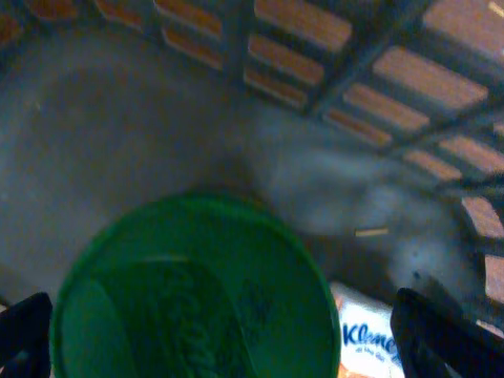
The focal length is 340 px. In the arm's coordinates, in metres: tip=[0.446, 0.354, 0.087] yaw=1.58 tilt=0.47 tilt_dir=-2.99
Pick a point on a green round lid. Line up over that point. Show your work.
Green round lid: at (193, 299)
Where the gripper would land: (221, 310)
Gap right in the picture: about -0.005 m
Gap up in the picture: about 0.010 m
Picture right, in the arm's axes = (cos(yaw), sin(yaw)) = (cos(1.58), sin(1.58)) = (-0.009, 1.000)
Picture up, in the arm's axes = (-sin(yaw), cos(yaw)) = (-1.000, -0.009)
Move = gap right * picture right + gap up * picture up = -0.005 * (-0.009, 1.000) + 0.010 * (-1.000, -0.009) = (-0.010, -0.005) m
Goal = tip + move = (0.446, 0.354) + (-0.010, -0.005) = (0.436, 0.349) m
Distance to move = sqrt((-0.010)^2 + (-0.005)^2) = 0.011 m
Lined up before the move (within 0.02 m)? 0.011 < 0.02, so yes
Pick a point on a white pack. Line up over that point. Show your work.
White pack: at (366, 338)
Where the gripper would land: (221, 310)
Gap right in the picture: about 0.053 m
Gap up in the picture: about -0.022 m
Picture right, in the arm's axes = (cos(yaw), sin(yaw)) = (cos(1.58), sin(1.58)) = (-0.009, 1.000)
Picture up, in the arm's axes = (-sin(yaw), cos(yaw)) = (-1.000, -0.009)
Move = gap right * picture right + gap up * picture up = 0.053 * (-0.009, 1.000) + (-0.022) * (-1.000, -0.009) = (0.022, 0.053) m
Goal = tip + move = (0.446, 0.354) + (0.022, 0.053) = (0.468, 0.407) m
Distance to move = sqrt(0.022^2 + 0.053^2) = 0.057 m
Lined up before the move (within 0.02 m)? 0.057 >= 0.02, so no
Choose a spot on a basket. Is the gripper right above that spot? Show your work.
Basket: at (361, 63)
Where the gripper would land: (221, 310)
Gap right in the picture: about 0.036 m
Gap up in the picture: about 0.067 m
Picture right, in the arm's axes = (cos(yaw), sin(yaw)) = (cos(1.58), sin(1.58)) = (-0.009, 1.000)
Picture up, in the arm's axes = (-sin(yaw), cos(yaw)) = (-1.000, -0.009)
Move = gap right * picture right + gap up * picture up = 0.036 * (-0.009, 1.000) + 0.067 * (-1.000, -0.009) = (-0.067, 0.035) m
Goal = tip + move = (0.446, 0.354) + (-0.067, 0.035) = (0.379, 0.389) m
Distance to move = sqrt((-0.067)^2 + 0.035^2) = 0.076 m
Lined up (within 0.02 m)? 0.076 >= 0.02, so no
